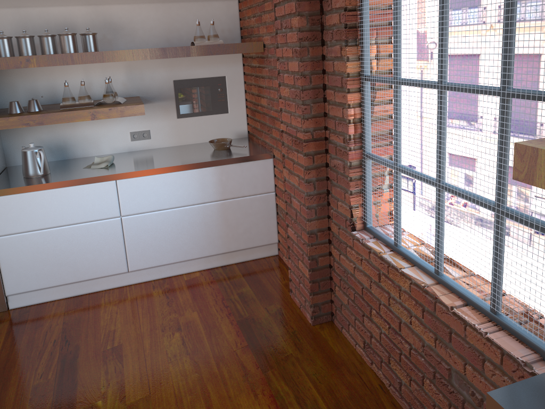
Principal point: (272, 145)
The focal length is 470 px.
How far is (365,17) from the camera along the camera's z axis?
2.26 m

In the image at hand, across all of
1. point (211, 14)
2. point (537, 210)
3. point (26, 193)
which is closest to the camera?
point (26, 193)

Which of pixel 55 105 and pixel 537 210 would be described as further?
pixel 537 210

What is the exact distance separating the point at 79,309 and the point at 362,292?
6.48 feet

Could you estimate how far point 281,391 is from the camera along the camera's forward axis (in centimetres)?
234

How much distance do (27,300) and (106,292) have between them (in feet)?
1.72

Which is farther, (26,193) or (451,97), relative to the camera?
(451,97)

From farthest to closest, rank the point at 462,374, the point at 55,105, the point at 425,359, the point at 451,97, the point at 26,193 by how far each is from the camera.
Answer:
the point at 451,97, the point at 55,105, the point at 26,193, the point at 425,359, the point at 462,374

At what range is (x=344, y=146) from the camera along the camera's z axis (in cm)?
247

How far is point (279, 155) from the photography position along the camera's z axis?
349 cm

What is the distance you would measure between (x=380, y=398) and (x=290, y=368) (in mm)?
486

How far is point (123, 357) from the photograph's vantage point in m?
2.67

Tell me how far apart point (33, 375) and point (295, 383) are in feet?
4.72

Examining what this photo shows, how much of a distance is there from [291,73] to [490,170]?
4.02 metres

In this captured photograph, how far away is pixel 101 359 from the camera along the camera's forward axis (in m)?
2.66

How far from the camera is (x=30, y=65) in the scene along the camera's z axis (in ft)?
9.99

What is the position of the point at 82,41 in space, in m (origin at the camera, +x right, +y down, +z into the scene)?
(-1.38, -0.76, 3.39)

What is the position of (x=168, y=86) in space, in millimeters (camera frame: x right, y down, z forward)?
(-882, -507, 3989)

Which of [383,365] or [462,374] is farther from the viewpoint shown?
[383,365]

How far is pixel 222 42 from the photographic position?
3.59 meters

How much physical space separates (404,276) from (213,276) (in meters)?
1.86

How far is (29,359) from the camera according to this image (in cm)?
271

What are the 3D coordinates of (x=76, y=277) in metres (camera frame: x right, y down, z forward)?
(-1.39, 0.94, 3.34)
